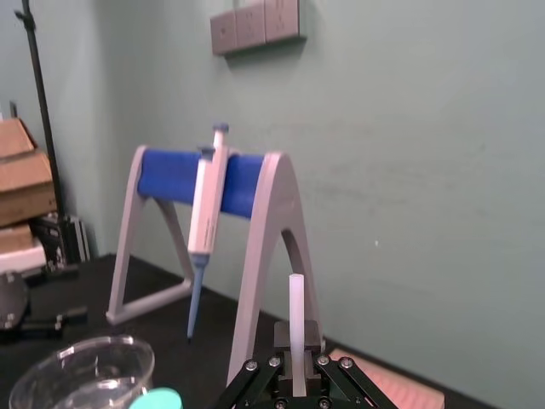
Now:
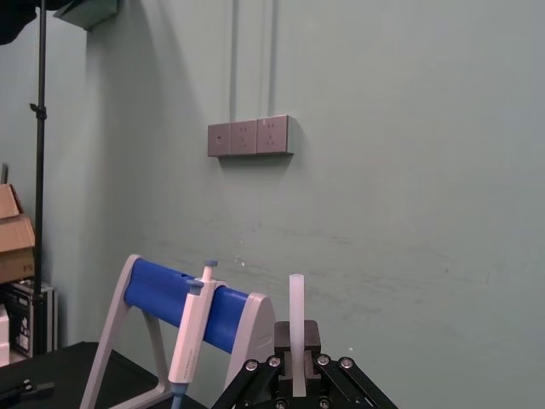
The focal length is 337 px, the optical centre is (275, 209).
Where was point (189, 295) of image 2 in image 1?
[201, 162]
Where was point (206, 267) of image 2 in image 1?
[216, 132]
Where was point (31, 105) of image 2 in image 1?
[16, 12]
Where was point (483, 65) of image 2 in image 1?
out of view
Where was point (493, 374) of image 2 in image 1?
[529, 250]
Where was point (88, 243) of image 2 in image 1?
[105, 170]
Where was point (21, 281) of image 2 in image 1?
[49, 214]
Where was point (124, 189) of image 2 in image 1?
[131, 108]
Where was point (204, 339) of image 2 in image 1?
[222, 209]
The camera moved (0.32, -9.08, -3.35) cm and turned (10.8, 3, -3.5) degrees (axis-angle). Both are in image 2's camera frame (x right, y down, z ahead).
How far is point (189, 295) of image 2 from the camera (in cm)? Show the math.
In image 1: (201, 162)
Lens distortion: small
With the camera's turn undone = (201, 162) rotated by (-10.8, -3, 3.5) degrees = (184, 221)
Disparity in y = 221 - 295 = -74 px
Pixels from centre = 221 - 209 = 12 px
Depth = (focal length * move down - pixels from centre * move ahead) / disparity = (337 * (-9.08) - 12 * (-3.35)) / (-74) = (-3059.96 - (-40.2)) / (-74) = -3019.76 / (-74) = 40.8 cm
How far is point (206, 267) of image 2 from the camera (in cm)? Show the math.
In image 1: (216, 132)
Lens distortion: small
With the camera's turn undone = (216, 132) rotated by (-10.8, -3, 3.5) degrees = (202, 192)
Disparity in y = 192 - 267 = -75 px
Pixels from centre = 192 - 209 = -17 px
Depth = (focal length * move down - pixels from centre * move ahead) / disparity = (337 * (-9.08) - (-17) * (-3.35)) / (-75) = (-3059.96 - 56.95) / (-75) = -3116.91 / (-75) = 41.6 cm
